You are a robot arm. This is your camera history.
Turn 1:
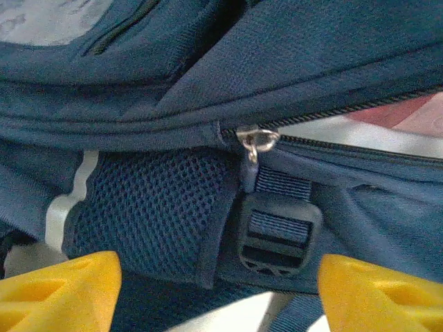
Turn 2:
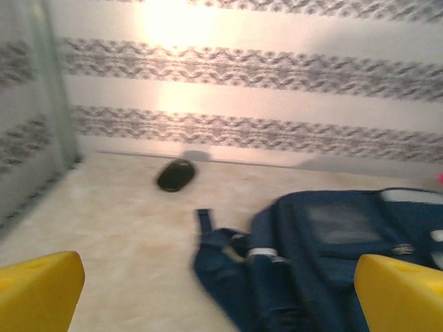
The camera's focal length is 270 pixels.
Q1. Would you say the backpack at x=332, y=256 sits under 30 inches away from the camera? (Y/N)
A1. Y.

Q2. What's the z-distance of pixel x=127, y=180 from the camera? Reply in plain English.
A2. 20.7 inches.

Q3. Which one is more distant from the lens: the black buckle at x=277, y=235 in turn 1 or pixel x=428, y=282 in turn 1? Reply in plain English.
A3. My answer is the black buckle at x=277, y=235 in turn 1.

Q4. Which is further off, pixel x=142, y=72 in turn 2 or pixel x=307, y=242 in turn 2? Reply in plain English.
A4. The farther one is pixel x=142, y=72 in turn 2.

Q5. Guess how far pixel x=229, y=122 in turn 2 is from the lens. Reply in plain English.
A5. Approximately 22.8 inches.

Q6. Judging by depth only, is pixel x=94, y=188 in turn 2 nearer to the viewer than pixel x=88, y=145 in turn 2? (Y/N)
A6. Y.

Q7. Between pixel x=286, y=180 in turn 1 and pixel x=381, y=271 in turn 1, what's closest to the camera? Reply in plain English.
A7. The closer one is pixel x=381, y=271 in turn 1.

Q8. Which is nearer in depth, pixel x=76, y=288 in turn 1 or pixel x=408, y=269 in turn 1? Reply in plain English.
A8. Pixel x=76, y=288 in turn 1 is closer to the camera.

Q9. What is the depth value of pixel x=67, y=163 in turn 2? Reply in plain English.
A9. 24.0 inches or so.

